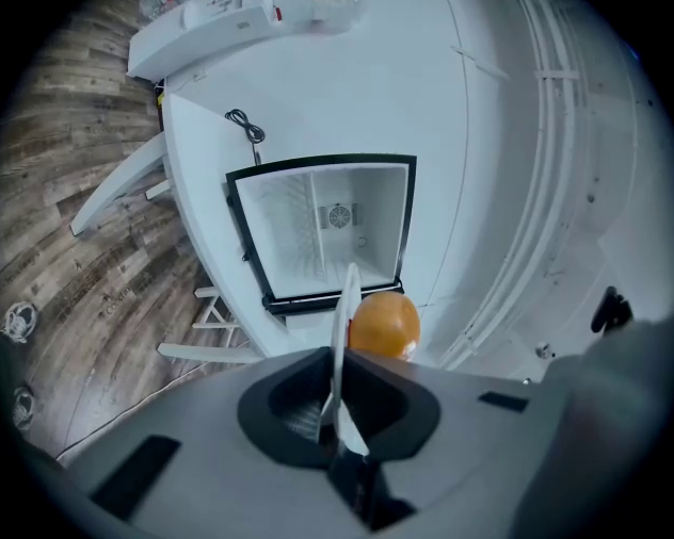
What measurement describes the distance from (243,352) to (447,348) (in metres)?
3.118

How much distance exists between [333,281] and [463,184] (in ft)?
4.475

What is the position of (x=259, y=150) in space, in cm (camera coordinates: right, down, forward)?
(-31.3, -48.3, 52.8)

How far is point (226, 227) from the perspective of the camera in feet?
1.123

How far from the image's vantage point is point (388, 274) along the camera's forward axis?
55.7cm

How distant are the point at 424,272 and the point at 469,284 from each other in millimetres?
892

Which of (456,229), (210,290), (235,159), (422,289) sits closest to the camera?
(235,159)

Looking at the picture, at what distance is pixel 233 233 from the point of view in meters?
0.369

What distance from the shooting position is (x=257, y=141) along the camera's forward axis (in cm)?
46.9

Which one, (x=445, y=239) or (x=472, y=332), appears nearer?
(x=445, y=239)

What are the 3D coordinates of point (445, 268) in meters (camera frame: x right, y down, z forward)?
(1.145, -0.007, 1.514)

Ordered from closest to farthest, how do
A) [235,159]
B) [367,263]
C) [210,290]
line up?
[235,159]
[367,263]
[210,290]

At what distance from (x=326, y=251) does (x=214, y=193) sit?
0.470 m

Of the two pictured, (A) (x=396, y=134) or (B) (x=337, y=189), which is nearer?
(B) (x=337, y=189)

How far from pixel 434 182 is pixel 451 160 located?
22.9 centimetres

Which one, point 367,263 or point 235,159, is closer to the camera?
point 235,159

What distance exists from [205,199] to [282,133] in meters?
0.540

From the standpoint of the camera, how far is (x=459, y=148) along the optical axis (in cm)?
85.7

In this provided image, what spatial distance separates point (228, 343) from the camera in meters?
1.155

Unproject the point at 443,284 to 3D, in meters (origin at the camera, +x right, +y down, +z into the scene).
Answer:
(1.221, 0.177, 1.650)

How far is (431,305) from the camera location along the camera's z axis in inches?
72.44

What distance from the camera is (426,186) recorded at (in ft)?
3.352

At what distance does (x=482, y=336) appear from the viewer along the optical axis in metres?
1.480
